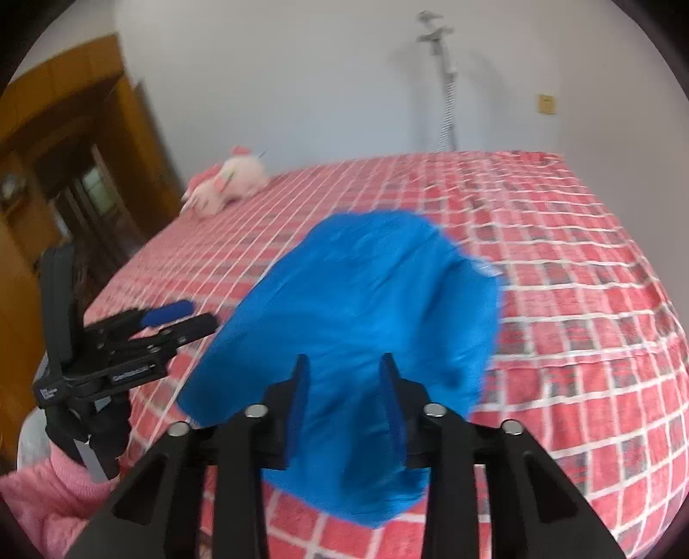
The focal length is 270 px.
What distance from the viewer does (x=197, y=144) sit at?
49.90 inches

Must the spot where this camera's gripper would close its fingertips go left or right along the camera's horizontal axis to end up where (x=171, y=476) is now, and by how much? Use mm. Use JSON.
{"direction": "left", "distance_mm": 46}

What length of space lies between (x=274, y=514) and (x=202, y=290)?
40.1 cm

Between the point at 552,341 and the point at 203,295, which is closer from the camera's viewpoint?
the point at 552,341

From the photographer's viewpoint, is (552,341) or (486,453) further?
(552,341)

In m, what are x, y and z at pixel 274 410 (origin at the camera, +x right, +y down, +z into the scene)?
(-0.023, 0.039, 0.080)

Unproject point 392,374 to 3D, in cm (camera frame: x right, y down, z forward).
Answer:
(1.9, 3.2, 10.0)

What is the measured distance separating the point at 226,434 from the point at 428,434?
6.0 cm

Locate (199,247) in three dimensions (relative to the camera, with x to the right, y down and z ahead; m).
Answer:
(-0.375, -0.118, 0.604)

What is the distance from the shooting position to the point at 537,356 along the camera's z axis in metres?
0.21

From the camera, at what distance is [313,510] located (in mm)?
165

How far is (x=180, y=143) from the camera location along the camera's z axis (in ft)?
4.21

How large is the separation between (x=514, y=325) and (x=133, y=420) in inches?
20.06

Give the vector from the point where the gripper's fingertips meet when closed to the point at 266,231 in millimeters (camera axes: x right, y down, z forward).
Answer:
(-171, -169, 421)

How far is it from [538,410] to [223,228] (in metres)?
0.74

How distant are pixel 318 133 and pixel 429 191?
84.2cm

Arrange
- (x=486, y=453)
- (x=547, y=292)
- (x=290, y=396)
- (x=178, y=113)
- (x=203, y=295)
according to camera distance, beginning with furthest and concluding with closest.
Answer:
(x=178, y=113) > (x=203, y=295) > (x=547, y=292) > (x=290, y=396) > (x=486, y=453)

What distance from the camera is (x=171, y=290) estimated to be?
481 mm

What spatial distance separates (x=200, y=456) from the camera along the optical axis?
0.201 ft

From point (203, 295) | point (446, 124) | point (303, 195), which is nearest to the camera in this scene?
point (203, 295)

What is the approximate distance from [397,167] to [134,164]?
1885mm

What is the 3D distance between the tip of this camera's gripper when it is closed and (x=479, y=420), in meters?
0.15

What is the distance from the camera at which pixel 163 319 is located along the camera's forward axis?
210 mm

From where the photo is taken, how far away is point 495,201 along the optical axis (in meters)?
0.43

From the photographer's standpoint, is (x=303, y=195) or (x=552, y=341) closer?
(x=552, y=341)

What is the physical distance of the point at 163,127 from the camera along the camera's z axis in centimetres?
120.2

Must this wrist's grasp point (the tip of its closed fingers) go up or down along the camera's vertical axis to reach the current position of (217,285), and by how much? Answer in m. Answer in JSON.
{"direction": "up", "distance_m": 0.049}
